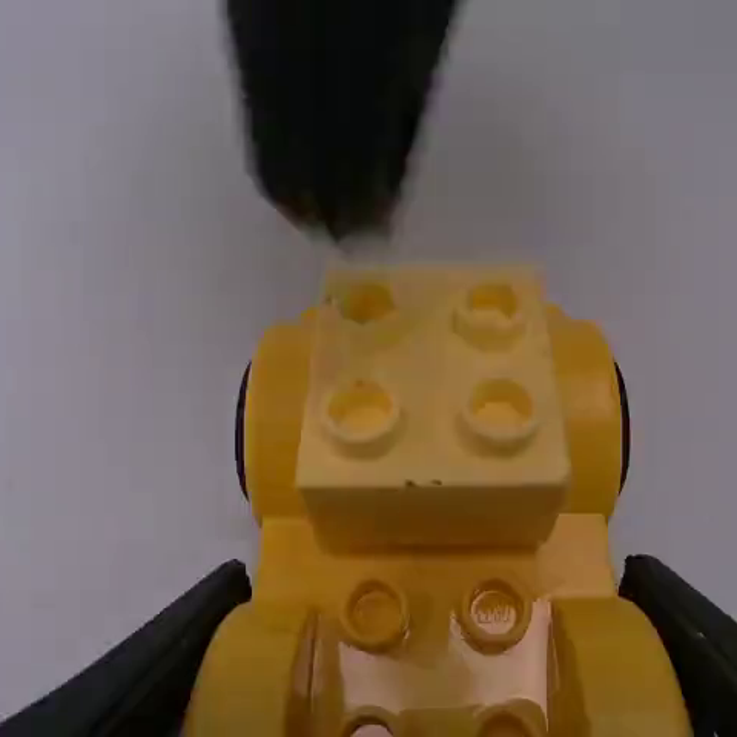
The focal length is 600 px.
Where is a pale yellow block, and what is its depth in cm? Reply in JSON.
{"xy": [435, 438], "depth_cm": 7.3}
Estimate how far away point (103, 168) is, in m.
0.164
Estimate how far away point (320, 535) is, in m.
0.080
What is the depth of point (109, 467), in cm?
11.6
